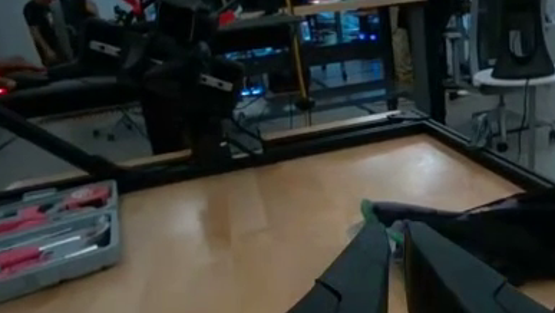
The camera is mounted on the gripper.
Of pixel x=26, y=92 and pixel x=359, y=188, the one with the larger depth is pixel x=26, y=92.
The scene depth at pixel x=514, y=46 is one thousand eight hundred twelve millimetres.
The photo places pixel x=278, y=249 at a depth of five hundred eight millimetres.
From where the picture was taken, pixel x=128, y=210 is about six hundred ninety-seven millimetres away.
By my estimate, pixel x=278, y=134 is eight hundred ninety-one millimetres from the camera.
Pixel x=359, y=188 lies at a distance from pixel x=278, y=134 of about three hundred millimetres.
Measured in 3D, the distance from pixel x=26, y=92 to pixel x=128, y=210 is five hundred eighty-eight millimetres.
